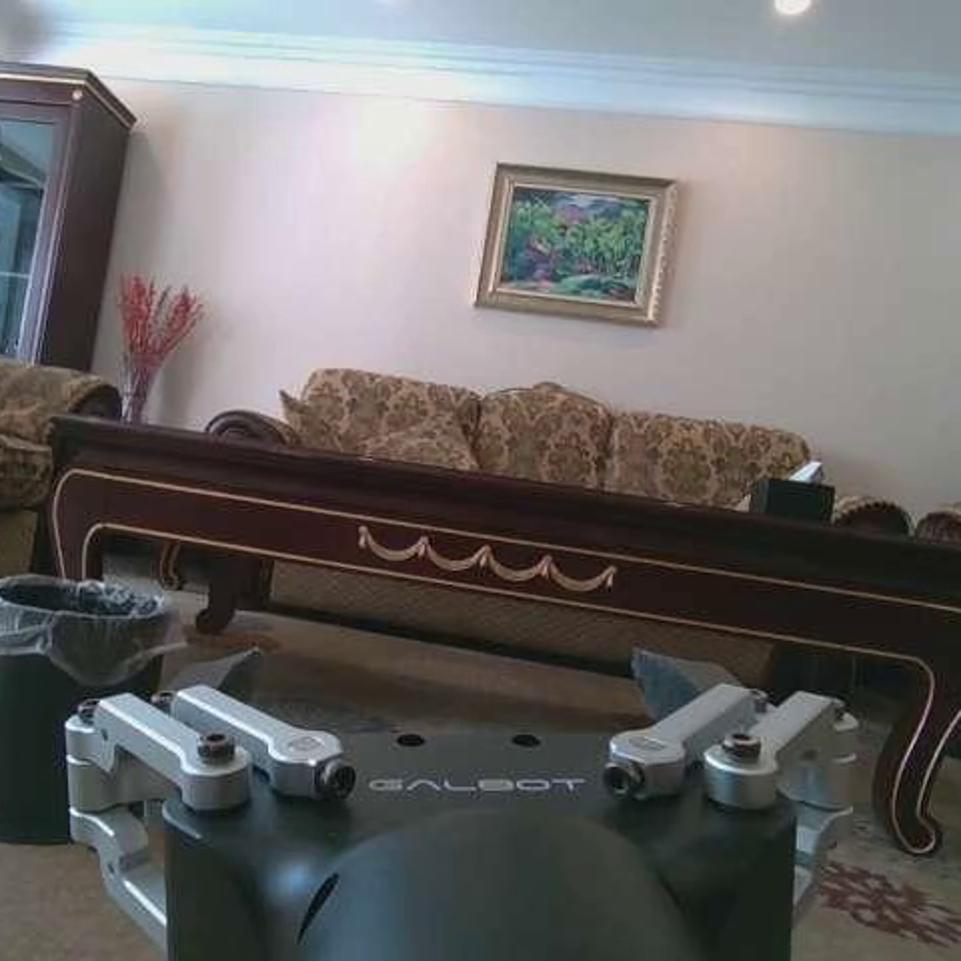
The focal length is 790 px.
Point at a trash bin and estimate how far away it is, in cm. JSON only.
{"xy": [53, 641], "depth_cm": 86.8}
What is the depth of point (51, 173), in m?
3.41
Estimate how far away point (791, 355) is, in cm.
330.2
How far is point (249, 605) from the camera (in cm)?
265.5
